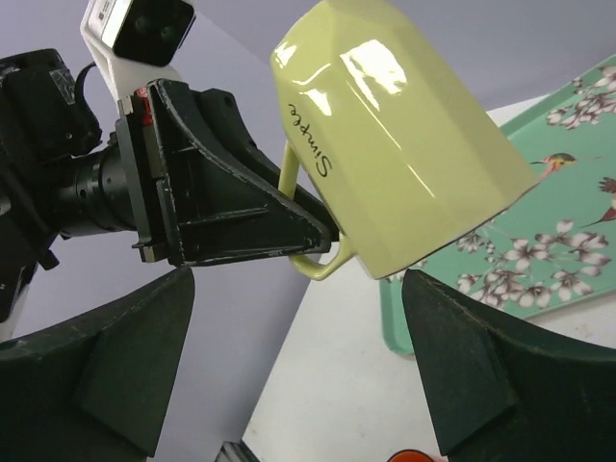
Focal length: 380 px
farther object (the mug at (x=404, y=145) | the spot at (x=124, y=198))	spot at (x=124, y=198)
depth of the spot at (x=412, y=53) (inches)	5.5
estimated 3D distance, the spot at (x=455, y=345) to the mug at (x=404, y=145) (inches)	2.7
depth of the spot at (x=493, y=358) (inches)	3.2
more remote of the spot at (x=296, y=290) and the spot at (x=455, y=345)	spot at (x=296, y=290)
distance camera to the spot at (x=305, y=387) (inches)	26.3
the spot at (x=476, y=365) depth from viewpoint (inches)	3.4
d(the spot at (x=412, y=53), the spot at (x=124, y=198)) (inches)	7.0
